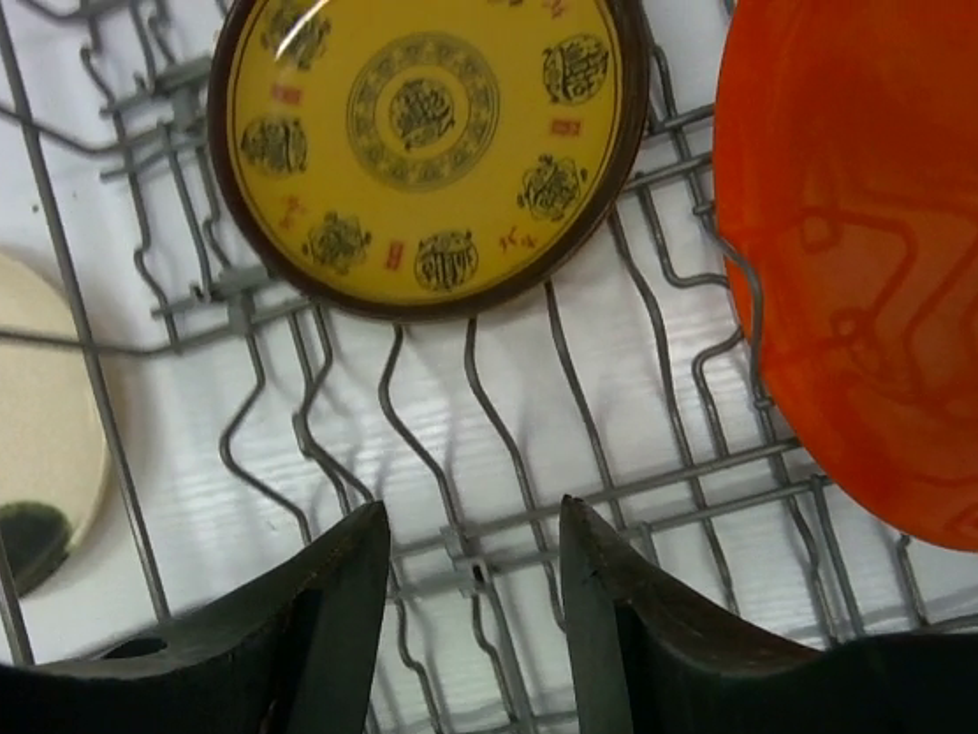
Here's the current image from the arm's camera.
**Question:** Is the brown gold-patterned plate seen at 417,154 or the dish rack seen at 609,388 nearer my end effector?
**Answer:** dish rack

**Question:** Along the approach vector, what's the offset from the TCP to the round cream plate seen at 34,418? Give it in m. Digits only.
**Answer:** 0.107

**Question:** does the gripper need to shift left to line up with the round cream plate seen at 34,418
**Answer:** Yes.

